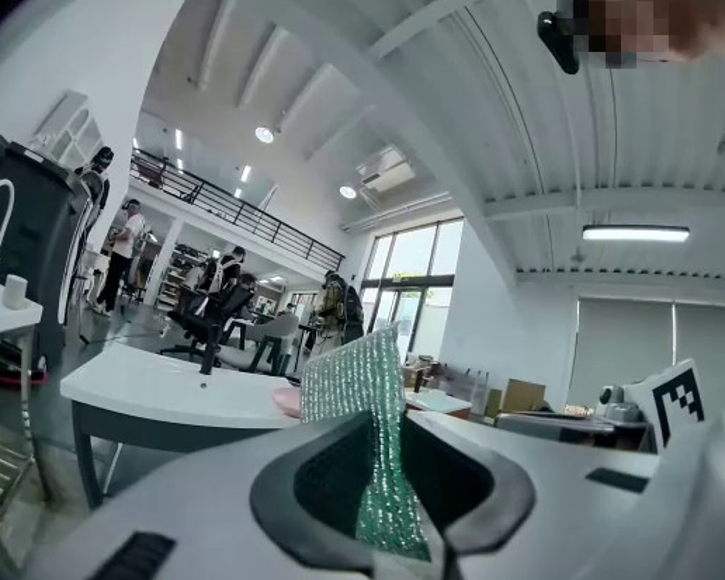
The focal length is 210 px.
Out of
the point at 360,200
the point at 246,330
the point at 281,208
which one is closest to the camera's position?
the point at 246,330

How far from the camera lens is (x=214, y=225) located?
16.107ft

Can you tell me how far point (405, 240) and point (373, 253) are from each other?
1237 millimetres

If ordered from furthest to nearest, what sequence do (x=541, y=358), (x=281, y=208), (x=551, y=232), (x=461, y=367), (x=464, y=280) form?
(x=281, y=208) → (x=464, y=280) → (x=461, y=367) → (x=541, y=358) → (x=551, y=232)

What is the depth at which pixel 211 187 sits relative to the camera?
16.414 ft

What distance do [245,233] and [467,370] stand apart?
6100mm

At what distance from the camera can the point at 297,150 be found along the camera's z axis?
19.491 feet

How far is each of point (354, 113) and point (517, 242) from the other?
464.2cm

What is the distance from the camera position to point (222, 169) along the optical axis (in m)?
5.446

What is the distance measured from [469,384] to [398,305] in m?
2.904

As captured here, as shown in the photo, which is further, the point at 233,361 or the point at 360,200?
the point at 360,200

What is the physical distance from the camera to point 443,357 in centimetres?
378.1

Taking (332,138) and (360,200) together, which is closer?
(332,138)

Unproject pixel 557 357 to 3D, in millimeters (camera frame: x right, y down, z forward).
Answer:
(2961, 995, 2361)

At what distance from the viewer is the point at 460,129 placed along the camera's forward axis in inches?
56.26

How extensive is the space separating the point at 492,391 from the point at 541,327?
1.337 m

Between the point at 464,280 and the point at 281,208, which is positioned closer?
the point at 464,280

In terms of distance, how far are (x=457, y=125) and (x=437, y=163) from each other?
14.20 inches

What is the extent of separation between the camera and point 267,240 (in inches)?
227.70

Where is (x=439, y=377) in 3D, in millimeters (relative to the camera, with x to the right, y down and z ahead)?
(1313, 1512, 3327)

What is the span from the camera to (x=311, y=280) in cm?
705.5

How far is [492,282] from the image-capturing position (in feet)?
11.727

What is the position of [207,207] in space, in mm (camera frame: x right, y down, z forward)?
(-4316, -2334, 5142)
